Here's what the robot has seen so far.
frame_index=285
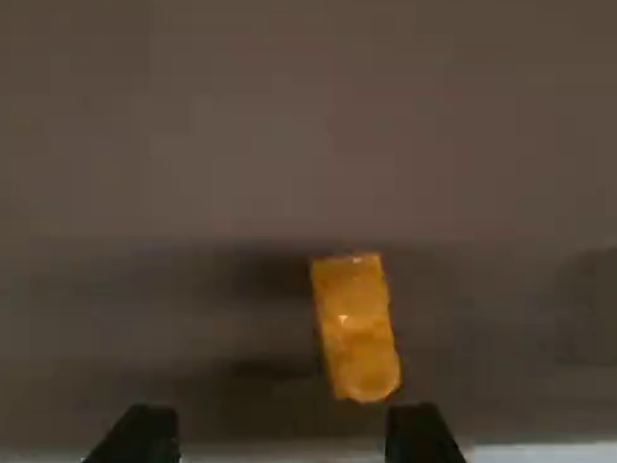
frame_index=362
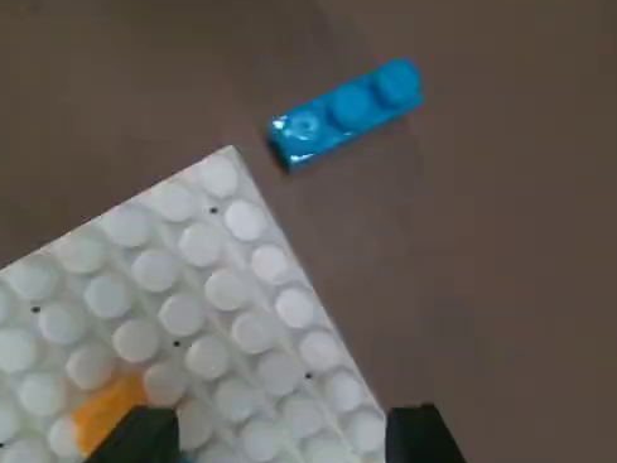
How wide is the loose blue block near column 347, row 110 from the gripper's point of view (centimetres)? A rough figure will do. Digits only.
3
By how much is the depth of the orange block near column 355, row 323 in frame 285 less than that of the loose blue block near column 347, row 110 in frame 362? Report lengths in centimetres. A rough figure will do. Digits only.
8
